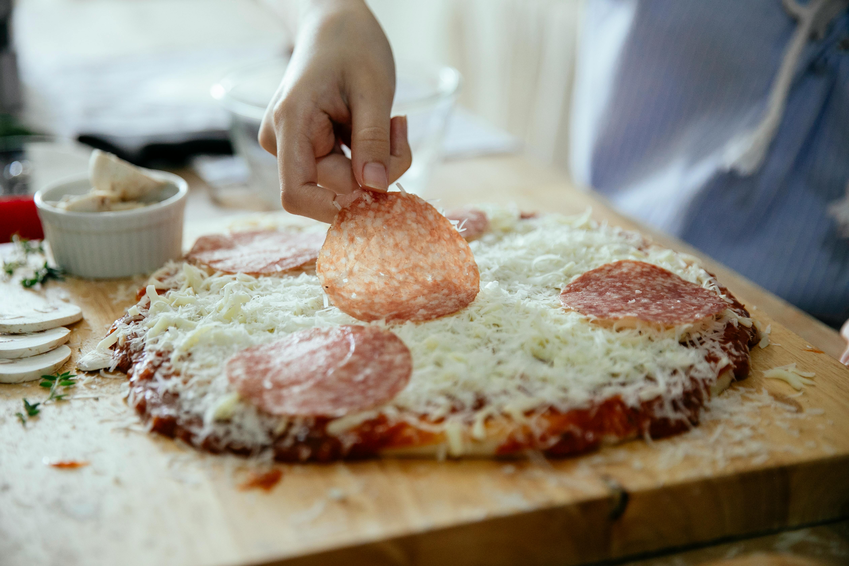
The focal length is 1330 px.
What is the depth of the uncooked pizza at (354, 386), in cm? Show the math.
Edges: (96, 349), (761, 337)
Actual span ≈ 30.8 cm
Span in pixels = √((761 − 96)² + (349 − 337)²) = 665 px
Depth = focal length × actual span ÷ span in pixels = 1330 × 30.8 ÷ 665 = 61.6 cm
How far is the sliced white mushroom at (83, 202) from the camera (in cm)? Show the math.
Edges: (59, 200), (117, 200)
Actual span ≈ 3.1 cm
Span in pixels = 117 − 59 = 58 px
Depth = focal length × actual span ÷ span in pixels = 1330 × 3.1 ÷ 58 = 71.1 cm
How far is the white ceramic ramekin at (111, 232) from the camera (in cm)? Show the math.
Edges: (34, 202), (186, 202)
Actual span ≈ 8.3 cm
Span in pixels = 186 − 34 = 152 px
Depth = focal length × actual span ÷ span in pixels = 1330 × 8.3 ÷ 152 = 72.6 cm
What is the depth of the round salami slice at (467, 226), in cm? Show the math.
Edges: (456, 209), (478, 237)
Actual span ≈ 2.0 cm
Span in pixels = √((478 − 456)² + (237 − 209)²) = 36 px
Depth = focal length × actual span ÷ span in pixels = 1330 × 2.0 ÷ 36 = 73.9 cm
